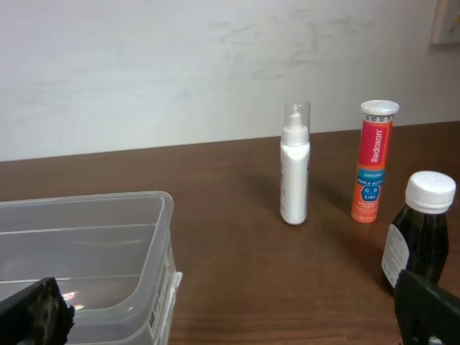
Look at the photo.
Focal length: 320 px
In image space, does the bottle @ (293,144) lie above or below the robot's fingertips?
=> above
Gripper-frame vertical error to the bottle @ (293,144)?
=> down: 3.8 centimeters
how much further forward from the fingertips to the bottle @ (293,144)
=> 25.2 centimeters
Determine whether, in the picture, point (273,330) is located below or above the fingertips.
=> below
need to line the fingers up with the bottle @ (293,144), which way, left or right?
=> right
